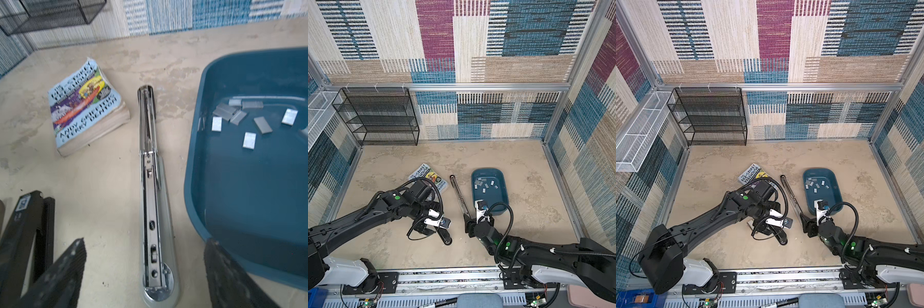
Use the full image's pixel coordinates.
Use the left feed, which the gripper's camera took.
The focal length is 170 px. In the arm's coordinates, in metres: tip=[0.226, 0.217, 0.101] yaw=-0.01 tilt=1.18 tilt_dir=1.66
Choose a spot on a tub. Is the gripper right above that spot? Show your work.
Tub: pixel (275, 213)
Where the gripper would land: (161, 270)
Error right in the image ≈ 0.114 m
Error up in the image ≈ 0.044 m
Image right, in the arm's axes = (cos(yaw), sin(yaw)) = (cos(-0.01), sin(-0.01)) = (1.000, -0.010)
Image up, in the arm's axes = (-sin(yaw), cos(yaw)) = (0.010, 1.000)
Move = error right * image right + error up * image up = 0.114 * (1.000, -0.010) + 0.044 * (0.010, 1.000) = (0.114, 0.043) m
New position = tip + move = (0.226, 0.217) + (0.114, 0.043) = (0.340, 0.260) m
Length of the move = sqrt(0.114^2 + 0.043^2) = 0.122 m
Lined up (within 0.02 m)? 0.122 >= 0.02, so no
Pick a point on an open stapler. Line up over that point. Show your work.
Open stapler: pixel (152, 213)
Where the gripper would land: (161, 270)
Error right in the image ≈ -0.006 m
Error up in the image ≈ 0.046 m
Image right, in the arm's axes = (cos(yaw), sin(yaw)) = (cos(-0.01), sin(-0.01)) = (1.000, -0.010)
Image up, in the arm's axes = (-sin(yaw), cos(yaw)) = (0.010, 1.000)
Move = error right * image right + error up * image up = -0.006 * (1.000, -0.010) + 0.046 * (0.010, 1.000) = (-0.006, 0.046) m
New position = tip + move = (0.226, 0.217) + (-0.006, 0.046) = (0.220, 0.263) m
Length of the move = sqrt((-0.006)^2 + 0.046^2) = 0.046 m
Lined up already (within 0.02 m)? 0.046 >= 0.02, so no
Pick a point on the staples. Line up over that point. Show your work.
Staples: pixel (263, 124)
Where the gripper would land: (161, 270)
Error right in the image ≈ 0.143 m
Error up in the image ≈ 0.151 m
Image right, in the arm's axes = (cos(yaw), sin(yaw)) = (cos(-0.01), sin(-0.01)) = (1.000, -0.010)
Image up, in the arm's axes = (-sin(yaw), cos(yaw)) = (0.010, 1.000)
Move = error right * image right + error up * image up = 0.143 * (1.000, -0.010) + 0.151 * (0.010, 1.000) = (0.145, 0.150) m
New position = tip + move = (0.226, 0.217) + (0.145, 0.150) = (0.371, 0.367) m
Length of the move = sqrt(0.145^2 + 0.150^2) = 0.209 m
Lined up already (within 0.02 m)? 0.209 >= 0.02, so no
